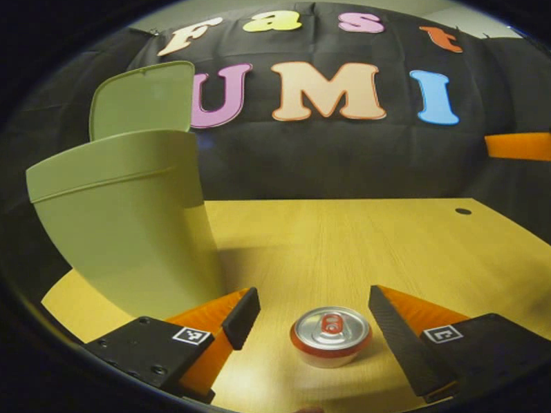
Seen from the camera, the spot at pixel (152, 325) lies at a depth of 7.8cm.
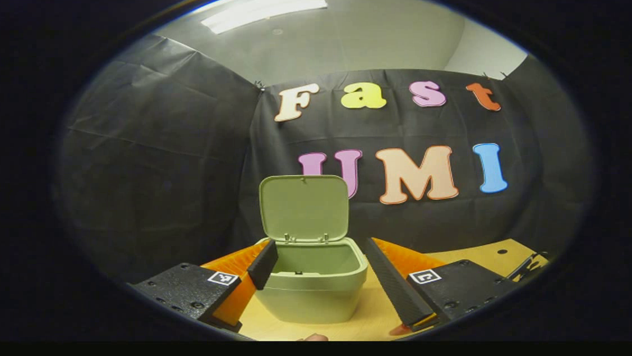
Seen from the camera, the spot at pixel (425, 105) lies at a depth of 65.9cm.
